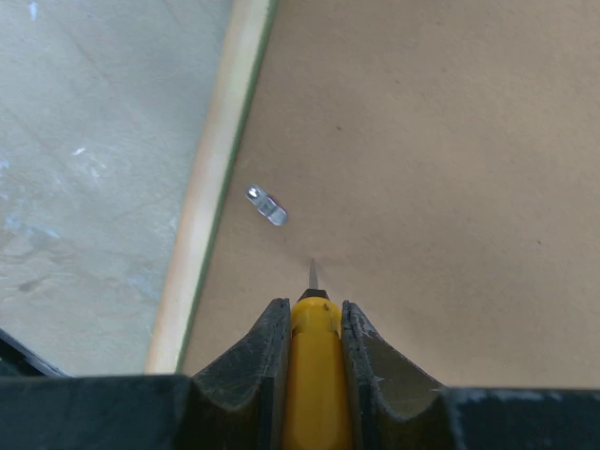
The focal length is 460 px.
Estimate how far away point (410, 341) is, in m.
0.225
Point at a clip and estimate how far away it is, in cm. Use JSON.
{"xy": [268, 206], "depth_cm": 21.2}
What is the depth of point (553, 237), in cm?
21.4
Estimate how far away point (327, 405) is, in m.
0.095
